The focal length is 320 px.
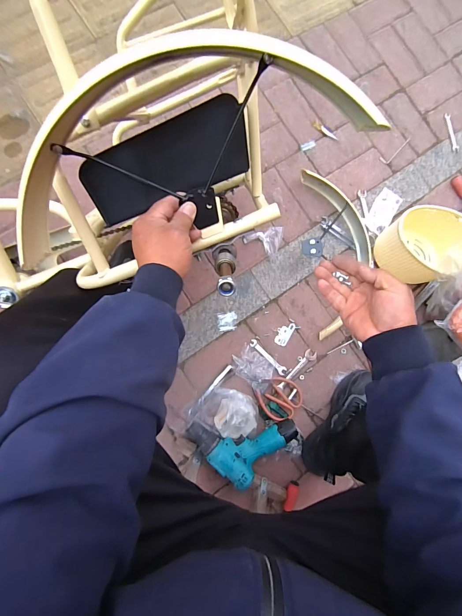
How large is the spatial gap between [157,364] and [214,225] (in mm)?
222

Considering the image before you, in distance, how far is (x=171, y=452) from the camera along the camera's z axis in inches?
29.61

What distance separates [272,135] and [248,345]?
0.572 metres

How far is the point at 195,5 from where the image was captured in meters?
0.867

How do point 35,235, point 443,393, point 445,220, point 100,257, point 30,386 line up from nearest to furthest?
point 30,386, point 443,393, point 35,235, point 100,257, point 445,220

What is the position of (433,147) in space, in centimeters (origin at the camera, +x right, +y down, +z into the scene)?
(59.6, -47.2, 94.8)

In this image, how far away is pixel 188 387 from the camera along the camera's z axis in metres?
0.784

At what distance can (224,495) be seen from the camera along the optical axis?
0.747 meters

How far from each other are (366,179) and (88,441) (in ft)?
3.073

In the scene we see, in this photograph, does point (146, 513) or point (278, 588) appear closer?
point (278, 588)

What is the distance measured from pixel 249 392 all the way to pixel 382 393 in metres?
0.440

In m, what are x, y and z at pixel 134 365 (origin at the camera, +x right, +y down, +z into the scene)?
(-0.088, 0.052, 0.291)

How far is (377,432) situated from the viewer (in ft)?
1.240

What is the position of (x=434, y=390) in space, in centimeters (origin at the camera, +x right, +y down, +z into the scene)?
(22.0, 9.0, 34.9)

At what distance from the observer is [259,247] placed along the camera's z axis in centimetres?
84.8

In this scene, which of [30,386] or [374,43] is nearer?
[30,386]

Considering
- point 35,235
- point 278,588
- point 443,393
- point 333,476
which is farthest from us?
point 333,476

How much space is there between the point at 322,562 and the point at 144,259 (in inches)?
15.69

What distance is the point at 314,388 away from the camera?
831 mm

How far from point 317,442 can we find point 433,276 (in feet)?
1.589

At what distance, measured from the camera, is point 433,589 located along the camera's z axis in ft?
0.882

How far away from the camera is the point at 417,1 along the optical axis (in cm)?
97.4
